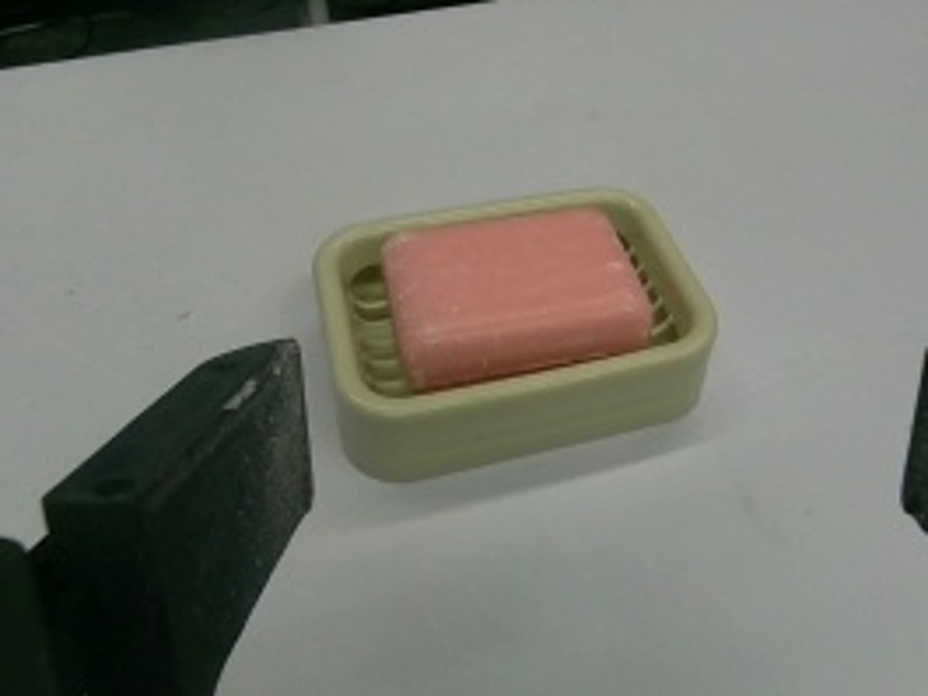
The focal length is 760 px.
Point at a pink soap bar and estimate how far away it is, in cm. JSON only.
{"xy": [520, 299], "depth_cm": 22.7}
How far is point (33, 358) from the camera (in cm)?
25.7
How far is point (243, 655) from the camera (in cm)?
19.9
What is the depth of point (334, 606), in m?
0.209
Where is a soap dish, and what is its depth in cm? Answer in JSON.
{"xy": [414, 435], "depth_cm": 22.0}
